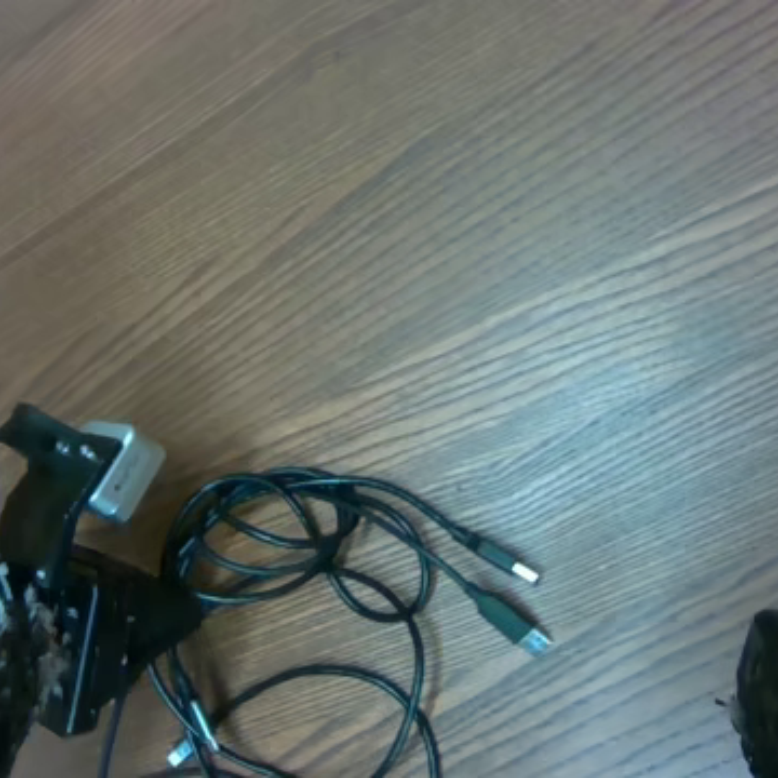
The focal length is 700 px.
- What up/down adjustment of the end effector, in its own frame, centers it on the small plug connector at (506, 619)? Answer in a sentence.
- Shift 18.0 centimeters down.
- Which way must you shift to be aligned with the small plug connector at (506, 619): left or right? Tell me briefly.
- Right, no doubt.
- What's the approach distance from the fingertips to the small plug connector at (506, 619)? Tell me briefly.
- Roughly 19.9 centimeters.
